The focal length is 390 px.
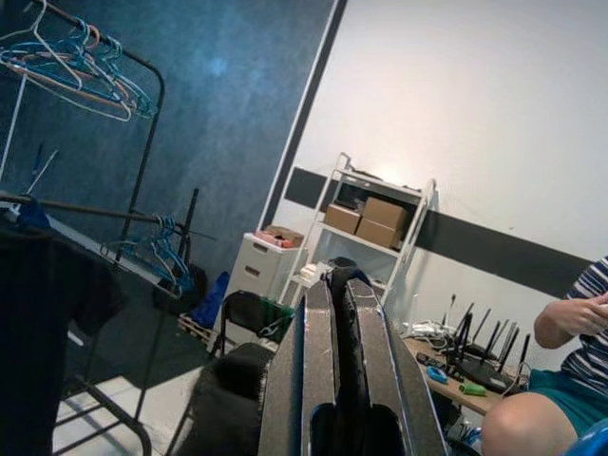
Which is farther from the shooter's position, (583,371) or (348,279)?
(583,371)

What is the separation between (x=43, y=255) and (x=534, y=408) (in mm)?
1155

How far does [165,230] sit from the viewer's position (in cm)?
123.6

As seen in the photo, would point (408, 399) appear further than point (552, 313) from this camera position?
No

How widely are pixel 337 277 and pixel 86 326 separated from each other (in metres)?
0.963

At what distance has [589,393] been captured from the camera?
103.2 cm

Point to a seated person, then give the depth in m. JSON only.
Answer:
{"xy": [570, 371], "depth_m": 1.092}

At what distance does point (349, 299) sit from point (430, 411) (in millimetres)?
30

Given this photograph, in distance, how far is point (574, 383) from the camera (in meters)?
1.066

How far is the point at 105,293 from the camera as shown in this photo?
35.31 inches

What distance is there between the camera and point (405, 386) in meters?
0.071

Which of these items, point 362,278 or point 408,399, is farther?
point 362,278

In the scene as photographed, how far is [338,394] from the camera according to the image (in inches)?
3.01

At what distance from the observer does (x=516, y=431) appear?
0.838 m

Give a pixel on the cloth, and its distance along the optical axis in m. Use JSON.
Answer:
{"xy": [334, 278], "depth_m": 0.098}

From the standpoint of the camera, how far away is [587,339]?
3.523ft

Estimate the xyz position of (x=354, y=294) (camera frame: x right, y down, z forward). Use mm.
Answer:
(11, 16, 91)

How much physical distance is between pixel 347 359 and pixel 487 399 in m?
1.341

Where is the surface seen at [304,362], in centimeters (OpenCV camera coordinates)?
(0.0, 2.5, 7.1)
